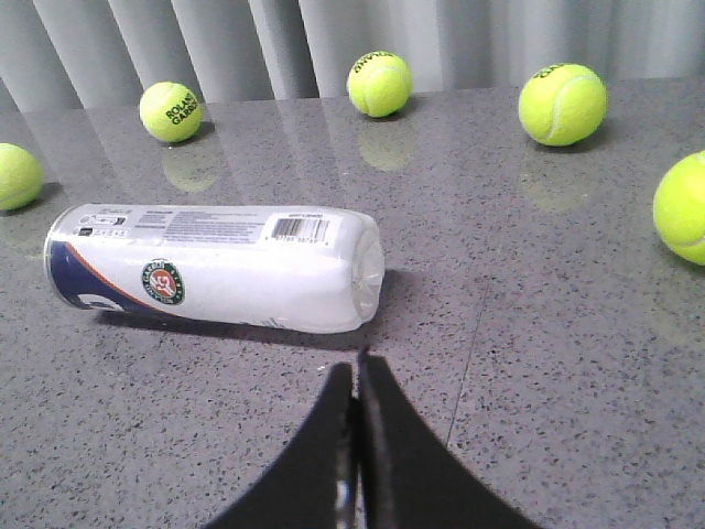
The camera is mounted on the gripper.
Question: Would the can at x=284, y=267 go between two walls 100mm apart? Yes or no?
Answer: yes

Question: Guess the length of the can at x=284, y=267. Give it in millimeters.
Answer: about 216mm

Question: Distance of the tennis ball at x=564, y=98 relative to the can at x=284, y=267 (millimeters)?
Answer: about 274mm

Question: Can you tell how far the can at x=284, y=267 is from the camera (millimeters)?
Answer: about 287mm

